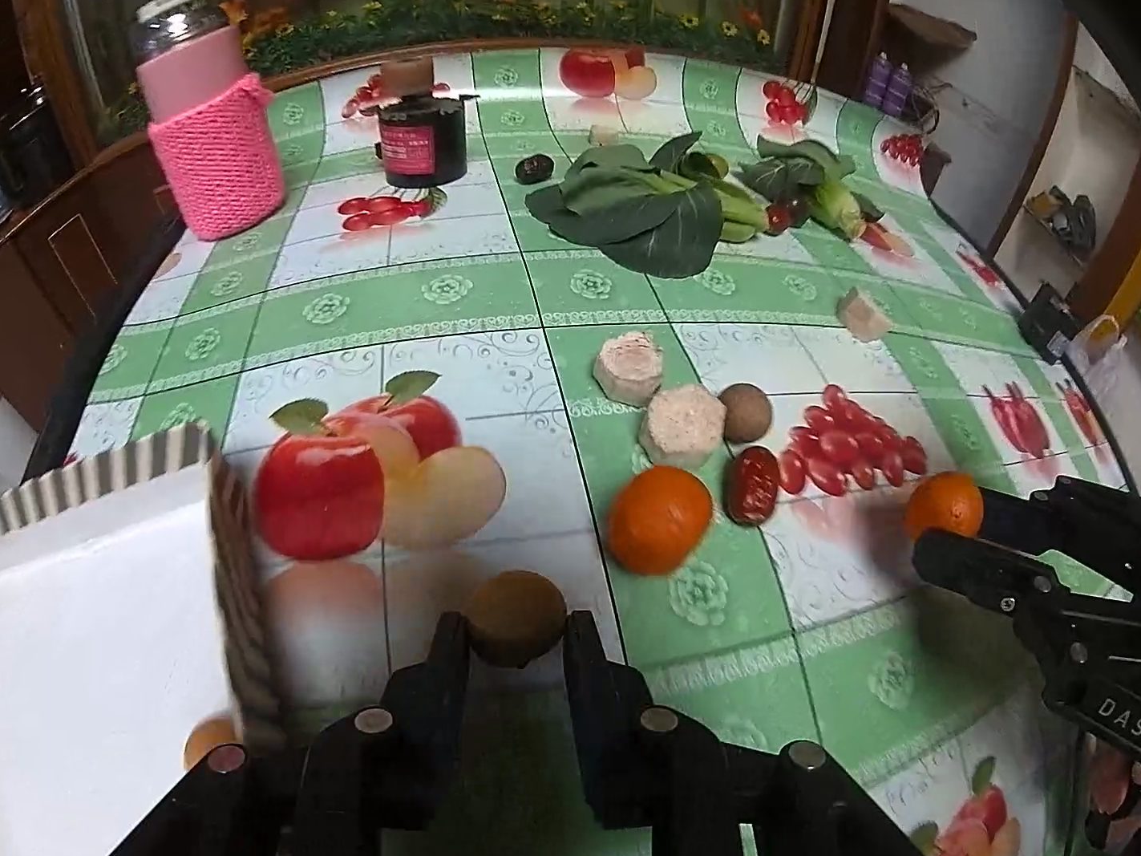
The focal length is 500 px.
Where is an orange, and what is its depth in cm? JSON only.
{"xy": [660, 513], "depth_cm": 12.7}
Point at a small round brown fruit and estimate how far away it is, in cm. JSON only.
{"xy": [749, 412], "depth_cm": 15.7}
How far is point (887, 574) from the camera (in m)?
0.15
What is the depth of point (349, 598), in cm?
14.4
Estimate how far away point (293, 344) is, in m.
0.20
